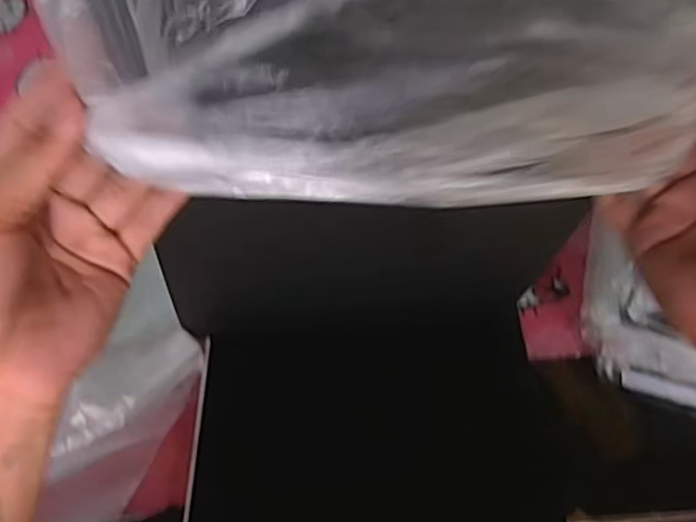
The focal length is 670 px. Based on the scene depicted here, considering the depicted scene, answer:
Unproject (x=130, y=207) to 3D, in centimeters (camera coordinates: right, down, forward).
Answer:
(-9.6, -2.4, 28.8)

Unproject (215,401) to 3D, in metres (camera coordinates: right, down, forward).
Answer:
(-0.101, 0.104, 0.506)

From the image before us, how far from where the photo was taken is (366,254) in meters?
0.59

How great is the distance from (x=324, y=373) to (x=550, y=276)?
22.1 cm

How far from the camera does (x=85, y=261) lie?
278 mm

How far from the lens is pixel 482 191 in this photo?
243mm

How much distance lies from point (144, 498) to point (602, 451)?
33.0 cm

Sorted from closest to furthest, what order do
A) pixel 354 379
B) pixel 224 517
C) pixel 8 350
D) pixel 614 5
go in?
pixel 614 5 < pixel 8 350 < pixel 224 517 < pixel 354 379

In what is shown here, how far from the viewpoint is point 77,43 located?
230 mm

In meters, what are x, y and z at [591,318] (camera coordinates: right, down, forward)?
(0.185, 0.043, 0.526)

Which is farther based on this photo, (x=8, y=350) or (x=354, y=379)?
(x=354, y=379)

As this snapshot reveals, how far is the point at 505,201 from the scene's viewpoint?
24.7cm

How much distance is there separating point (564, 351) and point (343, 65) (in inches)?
16.33

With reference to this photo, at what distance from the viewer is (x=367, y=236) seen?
1.940 feet

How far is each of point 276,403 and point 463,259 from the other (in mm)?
197

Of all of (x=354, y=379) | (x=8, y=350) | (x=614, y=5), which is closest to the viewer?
(x=614, y=5)

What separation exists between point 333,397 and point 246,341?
8.4 centimetres

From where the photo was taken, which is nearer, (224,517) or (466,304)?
(224,517)

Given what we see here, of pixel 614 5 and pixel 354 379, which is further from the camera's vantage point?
pixel 354 379

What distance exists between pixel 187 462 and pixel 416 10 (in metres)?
0.37

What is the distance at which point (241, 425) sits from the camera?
1.668 ft

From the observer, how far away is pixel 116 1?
0.720 feet

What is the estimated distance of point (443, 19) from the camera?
0.20 m
